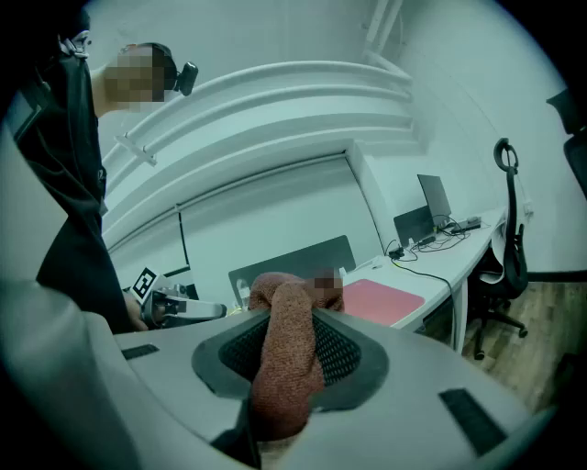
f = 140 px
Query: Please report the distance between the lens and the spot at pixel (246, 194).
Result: 119.8 cm
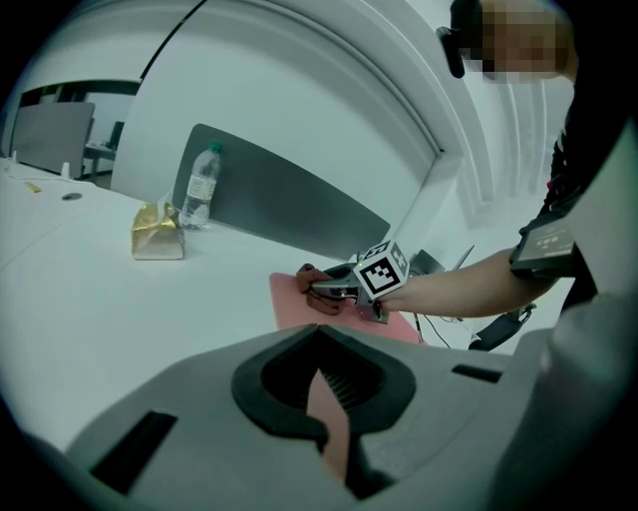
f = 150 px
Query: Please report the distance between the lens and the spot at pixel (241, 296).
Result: 23.3 cm
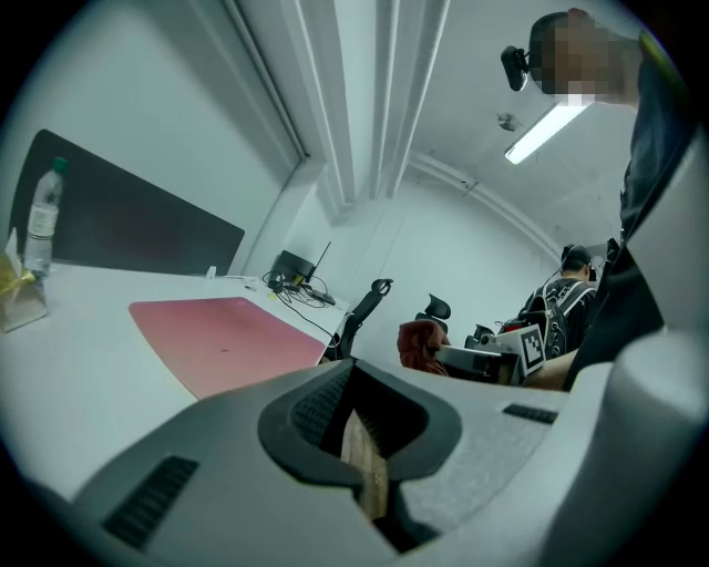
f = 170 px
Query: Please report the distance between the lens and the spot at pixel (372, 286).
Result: 153.8 cm
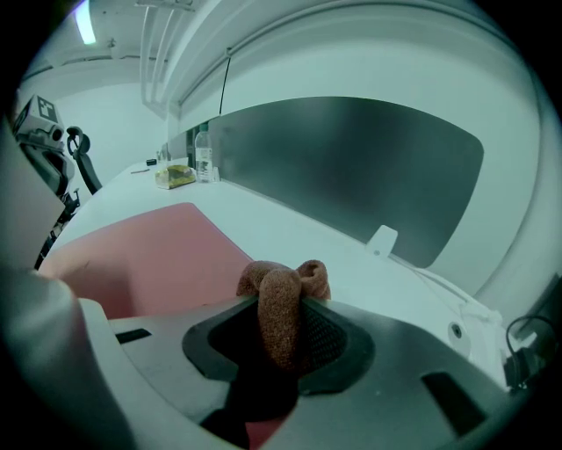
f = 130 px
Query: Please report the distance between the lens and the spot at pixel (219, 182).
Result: 48.8 cm
